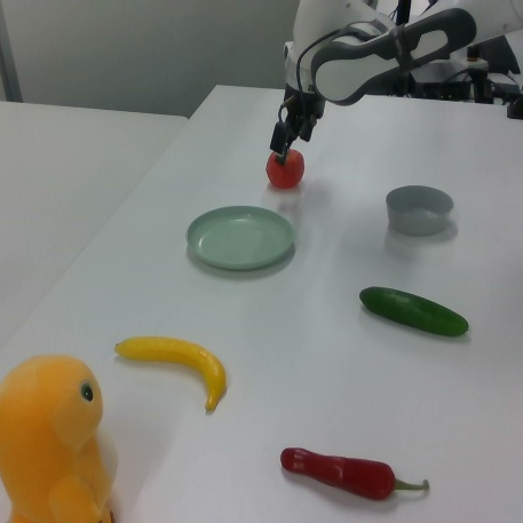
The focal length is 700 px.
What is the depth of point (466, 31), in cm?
97.0
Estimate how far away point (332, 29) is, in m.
1.148
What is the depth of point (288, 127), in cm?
128.9
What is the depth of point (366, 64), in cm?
105.8
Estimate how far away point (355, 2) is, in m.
1.125
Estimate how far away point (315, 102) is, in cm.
127.1
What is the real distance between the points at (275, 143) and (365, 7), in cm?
29.5
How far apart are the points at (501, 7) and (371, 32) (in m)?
0.210
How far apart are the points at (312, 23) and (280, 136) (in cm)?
22.4
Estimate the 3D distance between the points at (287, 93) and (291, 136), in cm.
8.6
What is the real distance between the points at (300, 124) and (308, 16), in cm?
22.5
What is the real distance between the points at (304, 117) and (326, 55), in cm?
24.4
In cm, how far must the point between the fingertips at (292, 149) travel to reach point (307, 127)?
5.3
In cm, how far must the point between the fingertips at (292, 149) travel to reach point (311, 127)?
5.7
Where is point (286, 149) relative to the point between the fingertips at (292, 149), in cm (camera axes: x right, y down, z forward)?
-2.2, 1.2, -6.5
